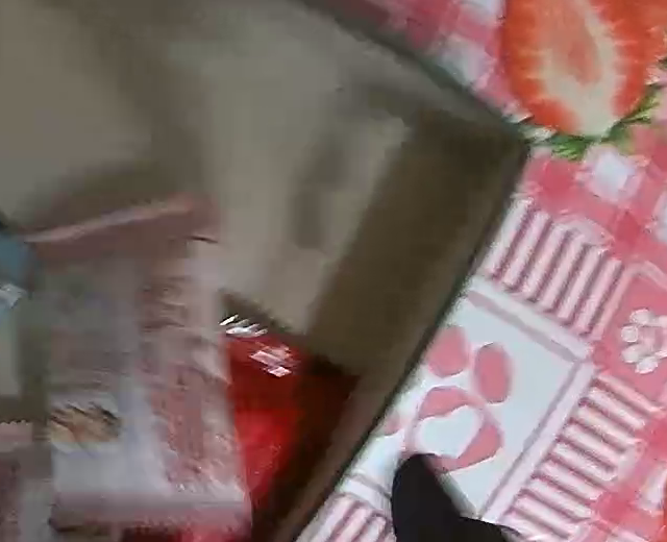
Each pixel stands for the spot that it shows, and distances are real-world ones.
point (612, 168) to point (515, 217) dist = 3.7 centimeters
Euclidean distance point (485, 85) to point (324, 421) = 11.0 centimeters
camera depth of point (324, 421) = 18.5 centimeters
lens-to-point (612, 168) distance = 18.9 centimeters
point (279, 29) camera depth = 18.1 centimeters
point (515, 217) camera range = 19.1 centimeters
